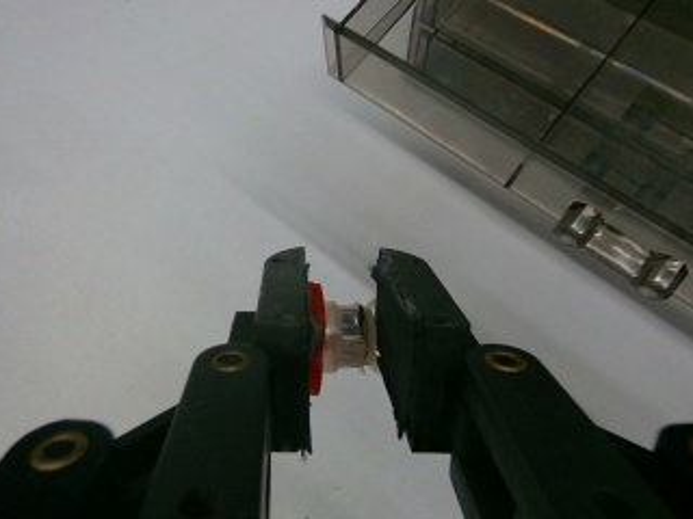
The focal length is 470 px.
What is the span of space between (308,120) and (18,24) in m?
0.206

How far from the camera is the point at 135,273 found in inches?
8.98

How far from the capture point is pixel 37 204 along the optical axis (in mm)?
241

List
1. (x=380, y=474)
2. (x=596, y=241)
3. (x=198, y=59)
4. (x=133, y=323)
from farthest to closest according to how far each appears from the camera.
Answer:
1. (x=198, y=59)
2. (x=133, y=323)
3. (x=380, y=474)
4. (x=596, y=241)

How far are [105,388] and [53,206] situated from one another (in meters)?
0.105

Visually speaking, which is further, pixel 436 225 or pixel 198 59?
pixel 198 59

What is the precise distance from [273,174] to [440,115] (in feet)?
0.366

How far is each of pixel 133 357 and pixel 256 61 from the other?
17.6cm

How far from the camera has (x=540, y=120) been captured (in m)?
0.225

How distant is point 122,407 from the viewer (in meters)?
0.208

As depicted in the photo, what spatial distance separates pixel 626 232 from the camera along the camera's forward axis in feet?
0.458

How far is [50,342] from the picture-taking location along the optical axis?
0.714 ft

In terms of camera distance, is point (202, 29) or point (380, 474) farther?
point (202, 29)

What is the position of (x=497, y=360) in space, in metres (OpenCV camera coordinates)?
(0.023, 0.015, 0.074)

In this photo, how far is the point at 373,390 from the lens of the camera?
8.24 inches

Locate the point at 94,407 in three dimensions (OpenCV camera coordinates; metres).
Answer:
(-0.117, 0.069, 0.208)

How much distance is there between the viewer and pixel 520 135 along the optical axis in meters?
0.142

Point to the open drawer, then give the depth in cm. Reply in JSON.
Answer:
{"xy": [546, 120], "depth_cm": 22.2}
